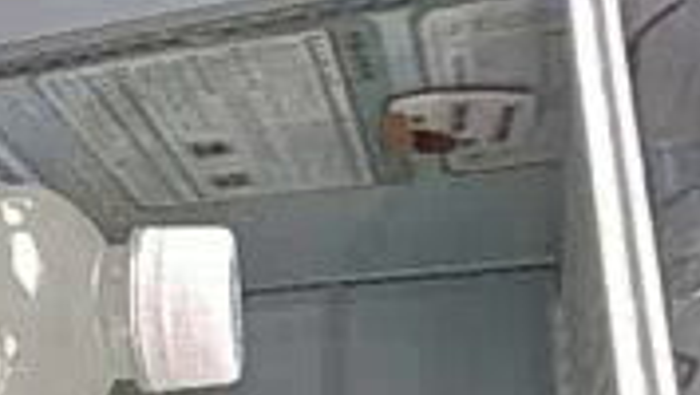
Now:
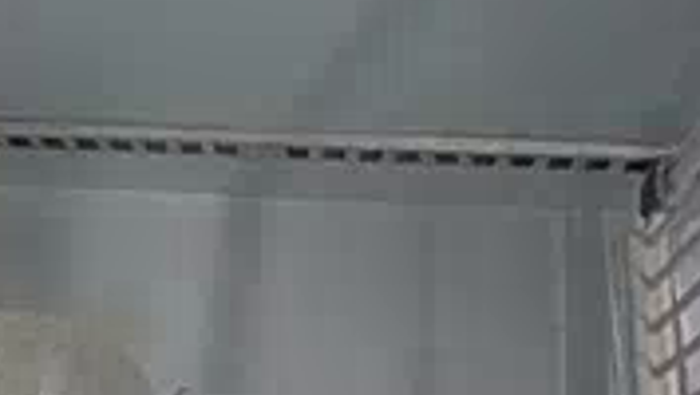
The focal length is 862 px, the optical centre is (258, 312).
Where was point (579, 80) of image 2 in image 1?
[491, 235]
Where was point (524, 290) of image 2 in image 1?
[500, 341]
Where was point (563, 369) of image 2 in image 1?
[526, 384]
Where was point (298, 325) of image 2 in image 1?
[372, 377]
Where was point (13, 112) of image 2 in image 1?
hidden
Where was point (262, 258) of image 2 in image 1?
[348, 341]
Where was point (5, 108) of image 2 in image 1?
hidden
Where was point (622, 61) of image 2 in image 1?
[508, 225]
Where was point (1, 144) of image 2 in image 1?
hidden
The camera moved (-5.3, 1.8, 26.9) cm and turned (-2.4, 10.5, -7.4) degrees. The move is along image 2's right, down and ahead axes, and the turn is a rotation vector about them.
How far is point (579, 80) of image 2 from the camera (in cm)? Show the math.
Match in image 1: (491, 235)
Lens distortion: small
Corrected for the turn = (491, 235) rotated by (2.4, -10.5, 7.4) degrees = (339, 221)
Parallax in x = 339 - 579 = -240 px
Pixels from centre = 339 - 258 = 81 px
Depth = (focal length * move right - pixels from centre * move ahead) / parallax = (862 * (-5.3) - 81 * 26.9) / (-240) = (-4568.6 - 2178.9) / (-240) = -6747.5 / (-240) = 28.1 cm
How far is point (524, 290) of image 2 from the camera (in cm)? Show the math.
Match in image 1: (500, 341)
Lens distortion: small
Corrected for the turn = (500, 341) rotated by (2.4, -10.5, 7.4) degrees = (333, 324)
Parallax in x = 333 - 524 = -191 px
Pixels from centre = 333 - 258 = 75 px
Depth = (focal length * move right - pixels from centre * move ahead) / parallax = (862 * (-5.3) - 75 * 26.9) / (-191) = (-4568.6 - 2017.5) / (-191) = -6586.1 / (-191) = 34.5 cm
